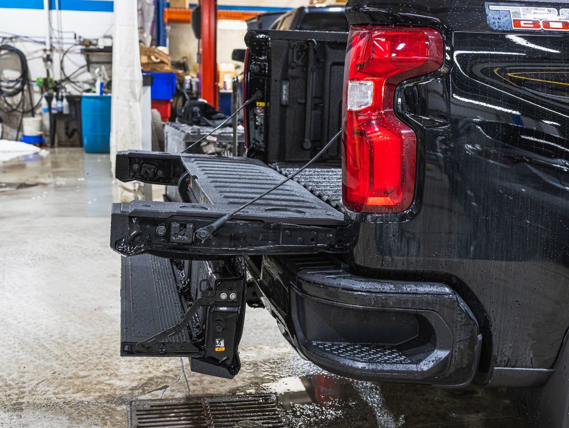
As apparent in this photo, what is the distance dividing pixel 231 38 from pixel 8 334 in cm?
2125

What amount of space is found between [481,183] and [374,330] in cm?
51

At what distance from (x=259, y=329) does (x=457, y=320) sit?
2016mm

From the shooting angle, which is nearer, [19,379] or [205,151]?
[19,379]

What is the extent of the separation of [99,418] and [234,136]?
286 centimetres

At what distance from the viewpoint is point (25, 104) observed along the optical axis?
1360 centimetres

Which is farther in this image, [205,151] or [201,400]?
[205,151]

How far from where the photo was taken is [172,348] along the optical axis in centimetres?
198

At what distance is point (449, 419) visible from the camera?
2627 millimetres

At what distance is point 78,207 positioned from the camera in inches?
268

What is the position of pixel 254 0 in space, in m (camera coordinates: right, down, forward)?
(-1.08, -7.55, 21.98)

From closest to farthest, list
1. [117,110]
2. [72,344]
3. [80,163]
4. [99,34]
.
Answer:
[72,344] < [117,110] < [80,163] < [99,34]

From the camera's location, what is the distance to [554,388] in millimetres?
1798

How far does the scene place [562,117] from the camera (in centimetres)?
170

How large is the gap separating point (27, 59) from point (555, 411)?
13948mm

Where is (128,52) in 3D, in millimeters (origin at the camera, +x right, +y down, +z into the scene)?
(-1658, -1711, 6586)

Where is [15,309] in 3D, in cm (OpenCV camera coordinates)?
(-161, 57, 373)

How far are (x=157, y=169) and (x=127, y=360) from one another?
3.19 feet

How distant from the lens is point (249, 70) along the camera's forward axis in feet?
10.5

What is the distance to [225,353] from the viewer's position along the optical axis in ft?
6.55

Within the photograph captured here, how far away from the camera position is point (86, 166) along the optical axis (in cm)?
1026

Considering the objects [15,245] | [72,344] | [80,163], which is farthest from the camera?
[80,163]

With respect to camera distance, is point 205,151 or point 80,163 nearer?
point 205,151
